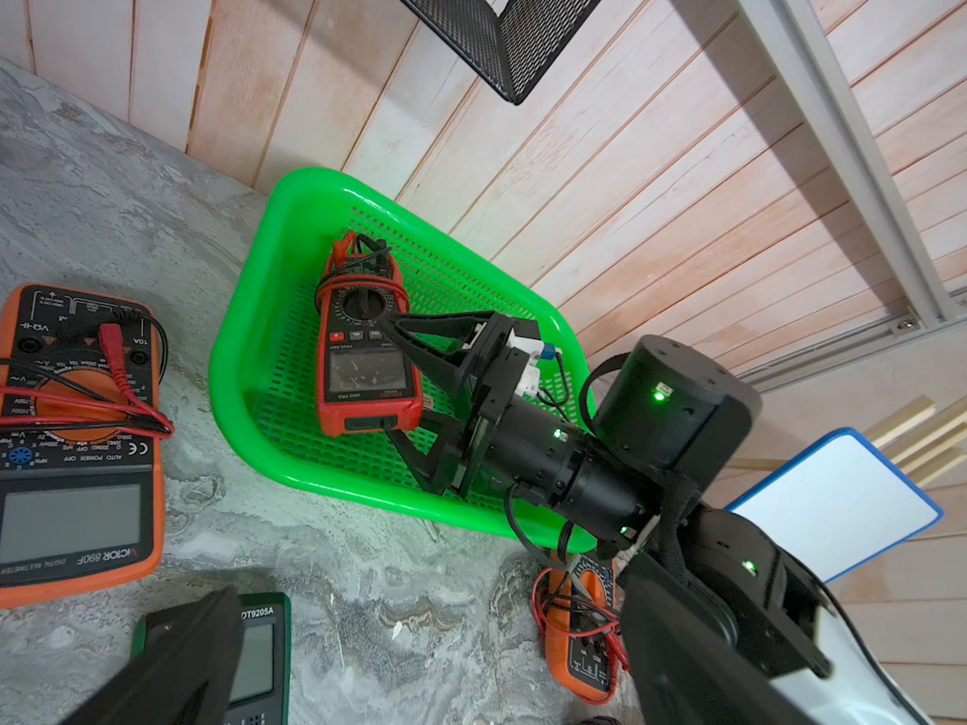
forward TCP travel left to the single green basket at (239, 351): 170 mm
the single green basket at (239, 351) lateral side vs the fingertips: Left
